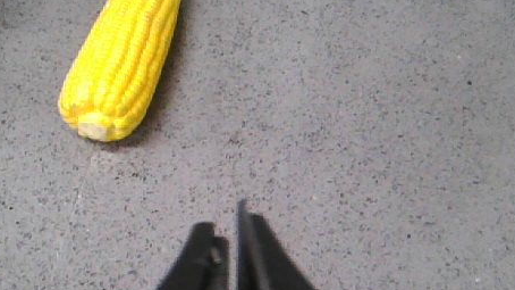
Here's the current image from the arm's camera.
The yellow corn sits 218 millimeters from the gripper's fingertips.
